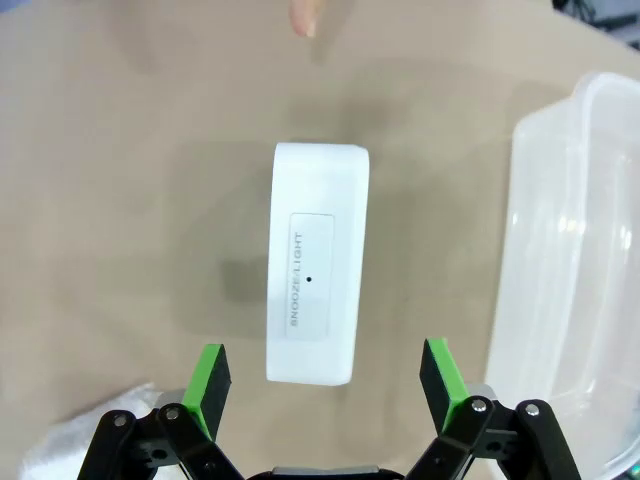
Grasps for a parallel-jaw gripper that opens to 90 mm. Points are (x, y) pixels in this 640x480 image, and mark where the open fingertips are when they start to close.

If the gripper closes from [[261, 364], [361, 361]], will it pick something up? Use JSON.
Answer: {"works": false, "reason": "off_balance"}

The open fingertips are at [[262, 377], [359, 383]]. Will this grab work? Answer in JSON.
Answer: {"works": false, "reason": "slips"}

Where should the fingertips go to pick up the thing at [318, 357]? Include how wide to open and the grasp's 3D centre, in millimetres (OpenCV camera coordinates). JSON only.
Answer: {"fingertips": [[251, 259], [368, 263]], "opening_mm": 68, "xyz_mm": [-6, 8, 210]}

